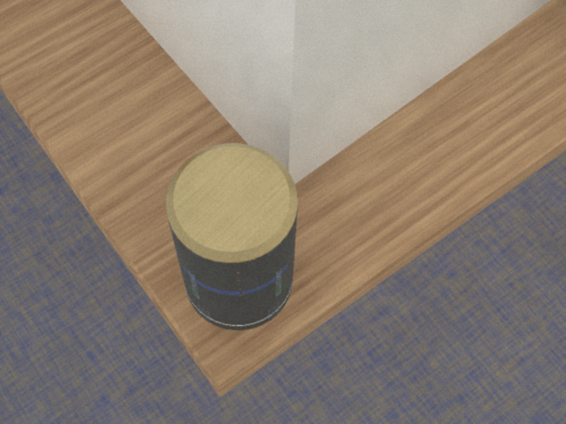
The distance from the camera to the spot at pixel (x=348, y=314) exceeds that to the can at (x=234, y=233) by 796mm.
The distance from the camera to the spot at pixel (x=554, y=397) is 1205mm.
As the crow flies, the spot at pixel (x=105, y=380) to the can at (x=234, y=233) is 811mm.
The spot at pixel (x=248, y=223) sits 454mm from the camera.
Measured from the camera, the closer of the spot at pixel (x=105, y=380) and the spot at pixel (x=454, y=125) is the spot at pixel (x=454, y=125).
